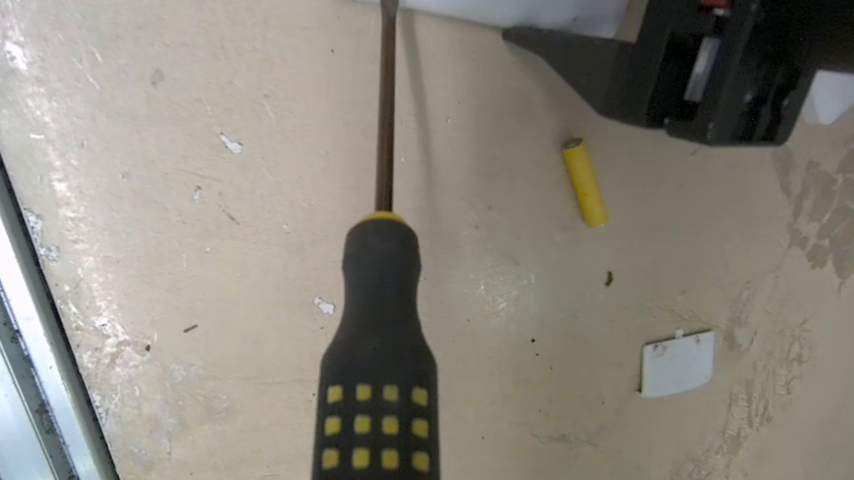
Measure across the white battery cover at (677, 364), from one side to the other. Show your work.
True span ≈ 3.6 cm
Edge pixels: (675, 336), (680, 393)
Span in the image = √((680 - 675)² + (393 - 336)²) = 57 px
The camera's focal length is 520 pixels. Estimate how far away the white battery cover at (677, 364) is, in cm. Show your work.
Depth = focal length · true span / span in the image = 520 · 3.6 / 57 = 32.8 cm
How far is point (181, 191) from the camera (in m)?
0.212
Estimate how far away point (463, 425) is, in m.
0.289
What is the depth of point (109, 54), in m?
0.191
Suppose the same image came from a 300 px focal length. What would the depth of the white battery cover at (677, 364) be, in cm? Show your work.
Depth = focal length · true span / span in the image = 300 · 3.6 / 57 = 18.9 cm
